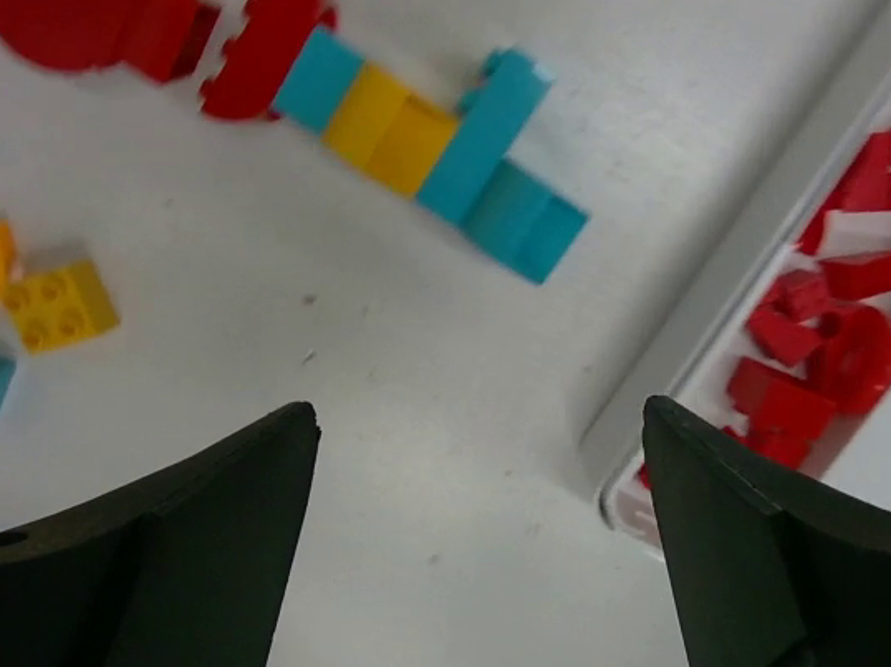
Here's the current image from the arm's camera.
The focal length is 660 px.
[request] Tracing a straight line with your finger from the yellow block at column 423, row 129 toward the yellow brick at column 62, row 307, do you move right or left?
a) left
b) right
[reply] a
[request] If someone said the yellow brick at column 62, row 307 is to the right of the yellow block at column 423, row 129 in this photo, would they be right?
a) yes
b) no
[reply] b
